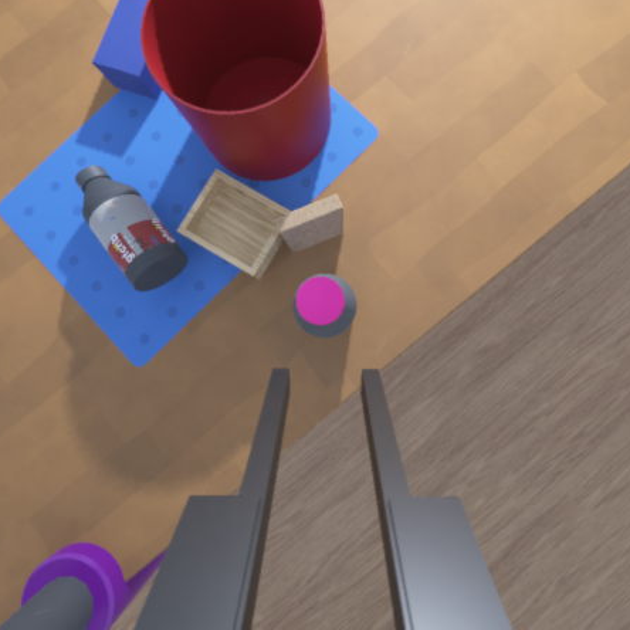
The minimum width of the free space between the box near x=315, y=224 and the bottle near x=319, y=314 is 4.8 centimeters.
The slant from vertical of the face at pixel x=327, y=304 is 90°.
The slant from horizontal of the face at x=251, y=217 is 0°.
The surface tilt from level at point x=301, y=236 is 90°.
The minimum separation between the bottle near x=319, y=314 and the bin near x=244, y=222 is 5.7 centimeters.
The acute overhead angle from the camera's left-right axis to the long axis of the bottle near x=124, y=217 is 52°.
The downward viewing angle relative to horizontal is 85°.
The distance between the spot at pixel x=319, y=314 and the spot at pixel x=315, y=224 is 11.9 centimeters.
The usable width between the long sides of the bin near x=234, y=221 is 6.1 centimeters.
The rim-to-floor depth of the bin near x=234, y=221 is 2.0 centimeters.
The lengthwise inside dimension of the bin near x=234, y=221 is 7.8 centimeters.
